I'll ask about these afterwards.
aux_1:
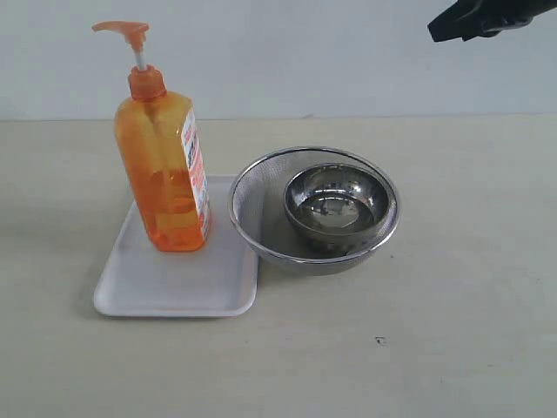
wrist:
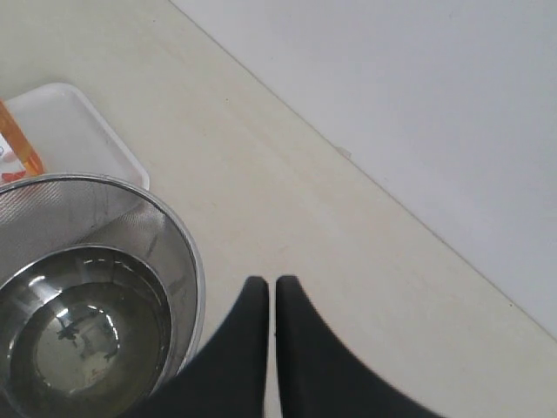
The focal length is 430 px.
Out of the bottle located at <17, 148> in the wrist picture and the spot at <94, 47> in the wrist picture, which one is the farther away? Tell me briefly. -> I think the spot at <94, 47> in the wrist picture.
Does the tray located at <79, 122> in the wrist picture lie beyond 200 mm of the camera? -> Yes.
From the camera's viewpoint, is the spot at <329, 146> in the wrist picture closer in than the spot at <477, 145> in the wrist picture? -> No.
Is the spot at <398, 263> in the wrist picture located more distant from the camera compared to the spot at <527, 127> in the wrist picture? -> Yes.
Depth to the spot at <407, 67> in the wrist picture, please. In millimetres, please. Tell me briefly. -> Approximately 363 mm.
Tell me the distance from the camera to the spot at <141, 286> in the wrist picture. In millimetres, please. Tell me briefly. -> 344 mm from the camera.
